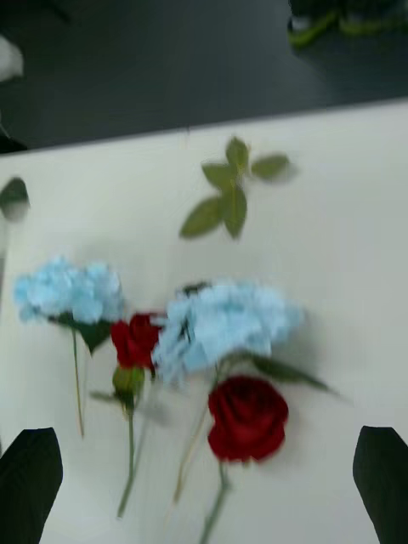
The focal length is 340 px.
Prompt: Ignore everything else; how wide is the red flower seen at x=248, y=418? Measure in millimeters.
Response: The red flower seen at x=248, y=418: about 75 mm.

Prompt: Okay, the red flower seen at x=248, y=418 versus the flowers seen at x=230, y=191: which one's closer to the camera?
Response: The red flower is the nearer one.

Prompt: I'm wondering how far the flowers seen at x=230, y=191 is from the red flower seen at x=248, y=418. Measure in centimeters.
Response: That's roughly 25.5 cm.

